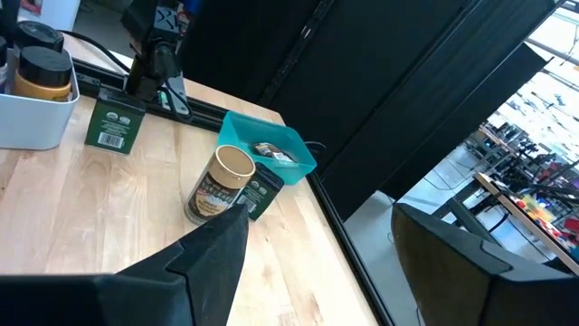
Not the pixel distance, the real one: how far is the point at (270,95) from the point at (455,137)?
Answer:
75in
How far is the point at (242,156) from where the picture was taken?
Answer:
16in
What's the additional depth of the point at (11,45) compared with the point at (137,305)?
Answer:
11in
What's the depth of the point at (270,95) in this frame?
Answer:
53in
